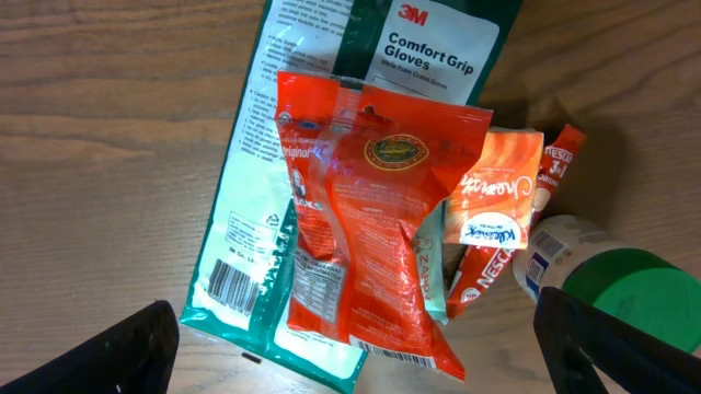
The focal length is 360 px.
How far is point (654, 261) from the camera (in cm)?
17.9
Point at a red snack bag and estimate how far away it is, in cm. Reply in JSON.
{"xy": [378, 164], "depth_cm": 15.7}
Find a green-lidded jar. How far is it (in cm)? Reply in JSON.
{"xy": [575, 258], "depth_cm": 20.1}
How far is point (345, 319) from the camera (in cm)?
18.3
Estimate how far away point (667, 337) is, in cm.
18.3
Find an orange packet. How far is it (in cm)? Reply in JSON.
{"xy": [490, 201], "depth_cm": 21.6}
